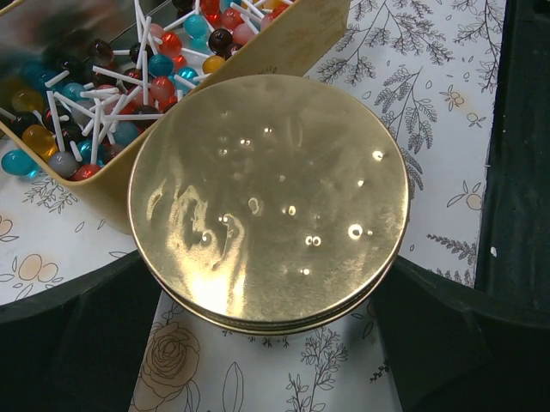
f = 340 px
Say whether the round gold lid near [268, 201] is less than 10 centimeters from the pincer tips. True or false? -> True.
